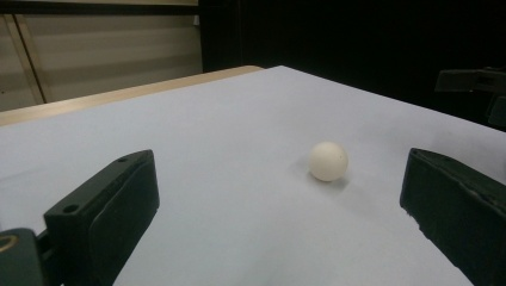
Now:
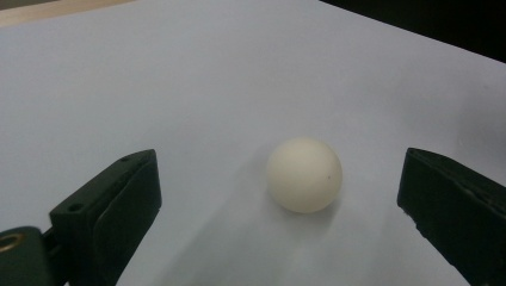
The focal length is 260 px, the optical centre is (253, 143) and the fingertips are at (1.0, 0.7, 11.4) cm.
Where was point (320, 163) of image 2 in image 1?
[335, 150]
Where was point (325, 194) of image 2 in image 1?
[338, 168]
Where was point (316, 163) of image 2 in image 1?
[333, 150]
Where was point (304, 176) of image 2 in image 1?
[327, 157]
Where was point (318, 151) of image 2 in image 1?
[334, 146]
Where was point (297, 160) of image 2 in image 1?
[323, 149]
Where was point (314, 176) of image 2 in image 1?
[332, 157]
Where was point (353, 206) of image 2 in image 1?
[358, 184]
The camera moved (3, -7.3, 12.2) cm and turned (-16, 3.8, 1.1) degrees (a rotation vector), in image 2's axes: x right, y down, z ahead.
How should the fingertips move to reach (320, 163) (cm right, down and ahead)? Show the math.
Match in image 1: (335, 150)
Lens distortion: small
Without the rotation = (335, 150) rotated by (16, -3.8, -1.1) degrees = (318, 75)
Shift in y = 75 - 163 = -88 px
Pixels from centre = 75 - 143 = -68 px
Depth = (focal length * move down - pixels from centre * move ahead) / shift = (260 * (-7.3) - (-68) * 12.2) / (-88) = (-1898 - (-829.6)) / (-88) = -1068.4 / (-88) = 12.1 cm
Right of the camera = (x - centre x) * depth / focal length = (320 - 253) * 12.1 / 260 = 3.1 cm
Down from the camera = (y - centre y) * depth / focal length = (163 - 143) * 12.1 / 260 = 0.9 cm
From the fingertips = (right, down, depth) - fingertips = (3.1, 0.9, 12.1) - (1.0, 0.7, 11.4) = (2.1, 0.2, 0.7) cm
Would the fingertips close on that exact spot? maybe
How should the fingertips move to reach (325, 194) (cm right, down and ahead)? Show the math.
Match in image 1: (338, 168)
Lens distortion: small
Without the rotation = (338, 168) rotated by (16, -3.8, -1.1) degrees = (320, 93)
Shift in y = 93 - 194 = -101 px
Pixels from centre = 93 - 143 = -50 px
Depth = (focal length * move down - pixels from centre * move ahead) / shift = (260 * (-7.3) - (-50) * 12.2) / (-101) = (-1898 - (-610)) / (-101) = -1288 / (-101) = 12.8 cm
Right of the camera = (x - centre x) * depth / focal length = (325 - 253) * 12.8 / 260 = 3.5 cm
Down from the camera = (y - centre y) * depth / focal length = (194 - 143) * 12.8 / 260 = 2.5 cm
From the fingertips = (right, down, depth) - fingertips = (3.5, 2.5, 12.8) - (1.0, 0.7, 11.4) = (2.5, 1.8, 1.4) cm
Would the fingertips close on that exact spot? no
